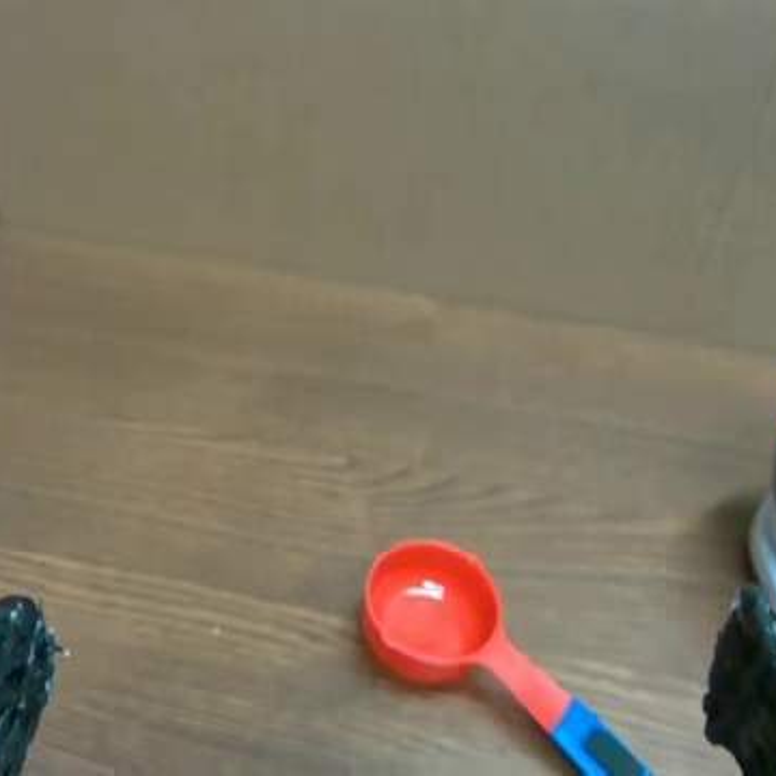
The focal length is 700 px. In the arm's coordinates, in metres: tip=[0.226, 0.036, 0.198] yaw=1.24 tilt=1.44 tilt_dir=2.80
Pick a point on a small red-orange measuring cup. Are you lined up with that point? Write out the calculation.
Small red-orange measuring cup: at (430, 613)
Going straight down, the gripper lands: below the picture
Gap right in the picture: about 0.042 m
Gap up in the picture: about 0.162 m
Picture right, in the arm's axes = (cos(yaw), sin(yaw)) = (cos(1.24), sin(1.24)) = (0.325, 0.946)
Picture up, in the arm's axes = (-sin(yaw), cos(yaw)) = (-0.946, 0.325)
Move = gap right * picture right + gap up * picture up = 0.042 * (0.325, 0.946) + 0.162 * (-0.946, 0.325) = (-0.140, 0.092) m
Goal = tip + move = (0.226, 0.036) + (-0.140, 0.092) = (0.086, 0.128) m
Length of the move = sqrt((-0.140)^2 + 0.092^2) = 0.168 m
Lined up (within 0.02 m)? 0.168 >= 0.02, so no
